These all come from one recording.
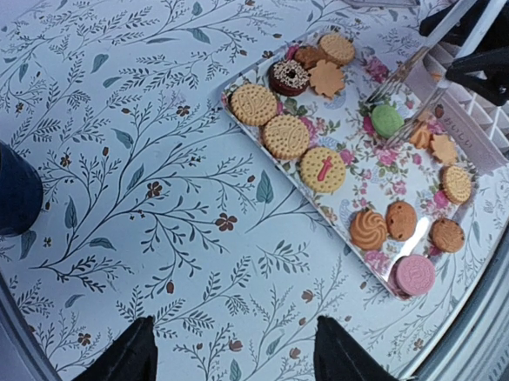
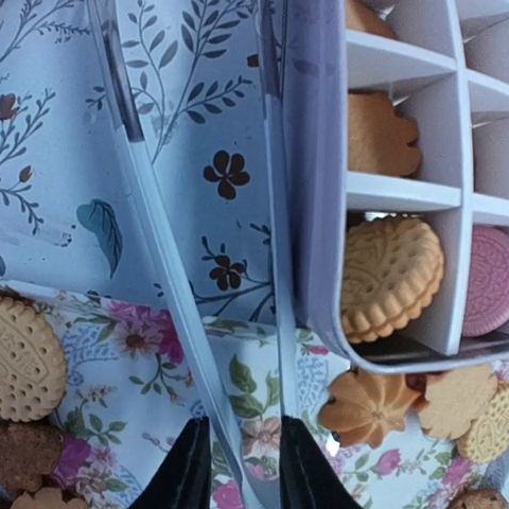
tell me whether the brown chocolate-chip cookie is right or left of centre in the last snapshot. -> Left
